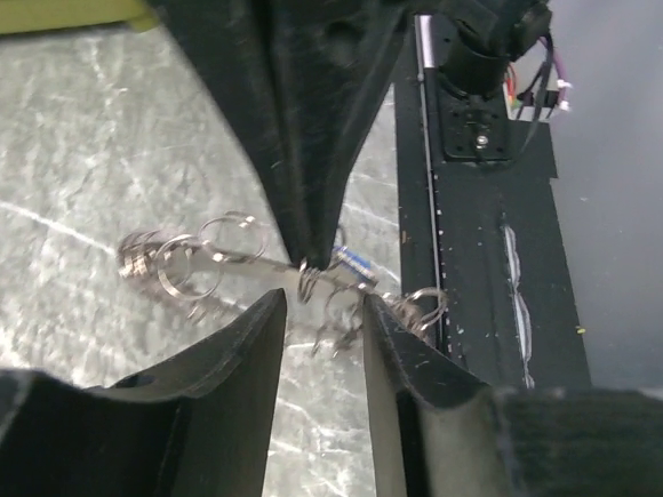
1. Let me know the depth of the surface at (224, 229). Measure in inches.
16.0 inches
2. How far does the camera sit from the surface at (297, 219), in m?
0.123 metres
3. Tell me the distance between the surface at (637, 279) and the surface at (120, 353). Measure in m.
0.452 metres
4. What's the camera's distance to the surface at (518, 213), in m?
0.415 metres
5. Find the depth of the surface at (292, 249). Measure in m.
0.133 metres
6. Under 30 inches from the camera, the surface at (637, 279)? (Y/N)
Y
